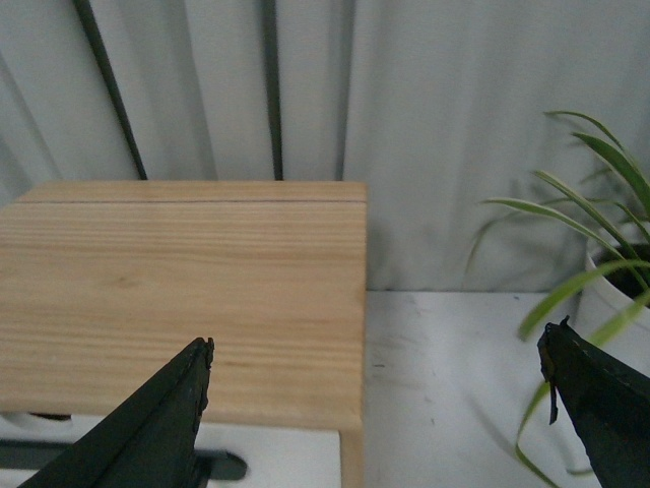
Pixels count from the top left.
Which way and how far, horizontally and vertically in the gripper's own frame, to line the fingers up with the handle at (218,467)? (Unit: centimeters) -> Left 6.6 cm / down 14.3 cm.
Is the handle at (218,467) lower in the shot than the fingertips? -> Yes.
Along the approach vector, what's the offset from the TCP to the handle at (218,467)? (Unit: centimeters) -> 5.4 cm.
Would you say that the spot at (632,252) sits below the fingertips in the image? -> No.
